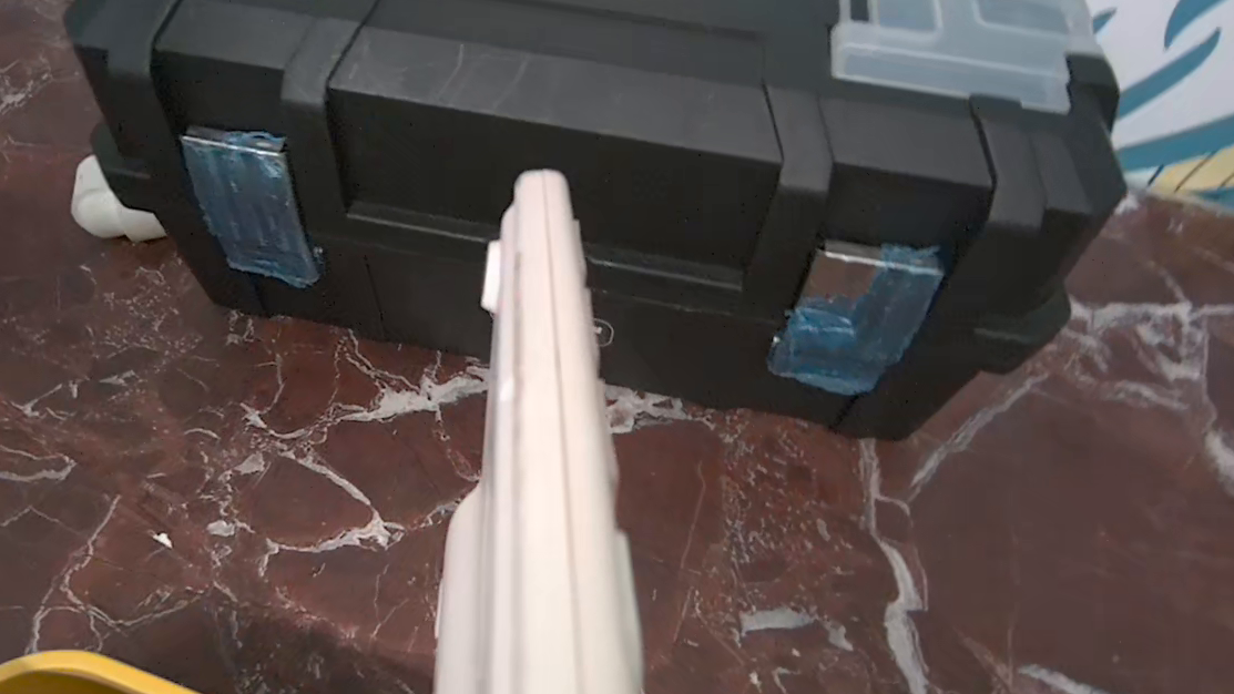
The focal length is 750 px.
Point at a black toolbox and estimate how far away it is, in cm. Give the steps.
Location: (591, 110)
Opposite edges: (75, 49), (1126, 186)
Apparent span = sqrt((1126 - 75)^2 + (186 - 49)^2) = 1060 px
Physical span: about 38.2 cm
Depth = focal length * physical span / apparent span = 750 * 38.2 / 1060 = 27.0 cm
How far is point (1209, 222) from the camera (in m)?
0.481
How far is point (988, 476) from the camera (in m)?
0.380
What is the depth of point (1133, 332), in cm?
43.2
